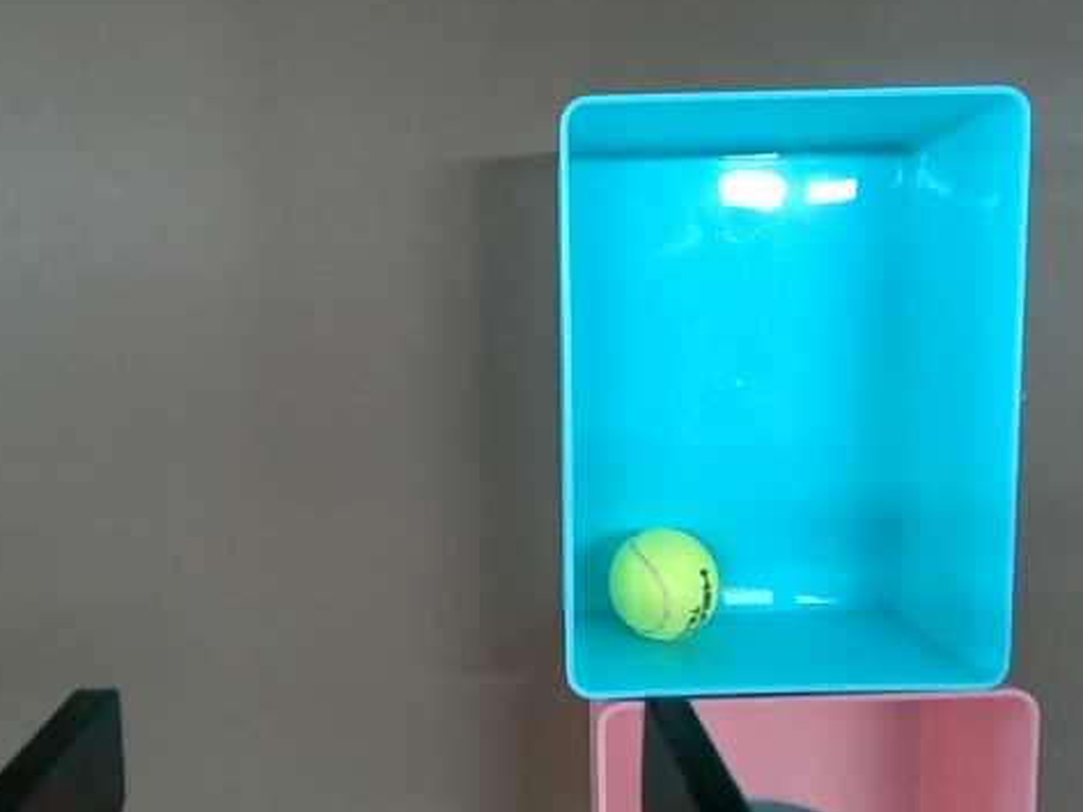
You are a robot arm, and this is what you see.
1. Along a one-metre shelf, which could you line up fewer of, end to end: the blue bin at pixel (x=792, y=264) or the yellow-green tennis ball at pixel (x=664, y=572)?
the blue bin
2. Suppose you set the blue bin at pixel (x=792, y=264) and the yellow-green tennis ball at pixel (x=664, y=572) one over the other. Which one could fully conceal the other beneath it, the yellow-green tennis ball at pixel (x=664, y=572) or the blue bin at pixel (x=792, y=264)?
the blue bin
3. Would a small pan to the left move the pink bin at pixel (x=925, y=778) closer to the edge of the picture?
yes
